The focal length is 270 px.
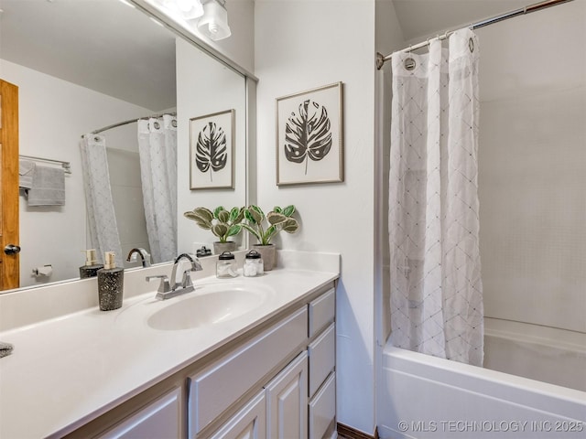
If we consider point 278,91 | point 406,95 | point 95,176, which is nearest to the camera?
point 95,176

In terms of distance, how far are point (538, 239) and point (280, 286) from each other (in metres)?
1.72

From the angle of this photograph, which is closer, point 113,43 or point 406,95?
point 113,43

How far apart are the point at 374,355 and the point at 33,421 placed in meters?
1.26

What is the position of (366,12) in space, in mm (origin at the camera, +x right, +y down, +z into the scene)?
(352, -991, 1293)

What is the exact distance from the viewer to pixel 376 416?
4.45ft

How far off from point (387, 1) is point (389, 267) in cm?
148

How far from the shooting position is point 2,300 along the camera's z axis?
71 centimetres

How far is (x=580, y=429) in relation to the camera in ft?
3.19

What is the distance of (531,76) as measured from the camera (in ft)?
5.70

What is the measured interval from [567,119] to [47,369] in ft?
8.48

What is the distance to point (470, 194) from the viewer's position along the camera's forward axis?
116cm

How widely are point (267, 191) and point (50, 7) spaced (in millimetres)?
1082

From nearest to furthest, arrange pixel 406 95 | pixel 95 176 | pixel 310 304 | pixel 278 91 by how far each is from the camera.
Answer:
pixel 95 176, pixel 310 304, pixel 406 95, pixel 278 91

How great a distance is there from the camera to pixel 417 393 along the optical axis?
1.26 meters

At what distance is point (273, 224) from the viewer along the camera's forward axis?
143 cm

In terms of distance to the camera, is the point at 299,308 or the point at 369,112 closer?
the point at 299,308

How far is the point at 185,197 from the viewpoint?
1.30 metres

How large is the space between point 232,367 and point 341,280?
2.61 ft

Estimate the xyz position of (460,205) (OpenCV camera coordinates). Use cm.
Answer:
(72, -6, 117)

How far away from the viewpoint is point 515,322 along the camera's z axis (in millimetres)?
1774

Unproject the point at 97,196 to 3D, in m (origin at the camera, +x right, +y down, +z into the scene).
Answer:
(-0.68, -0.08, 0.94)

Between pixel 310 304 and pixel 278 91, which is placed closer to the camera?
pixel 310 304
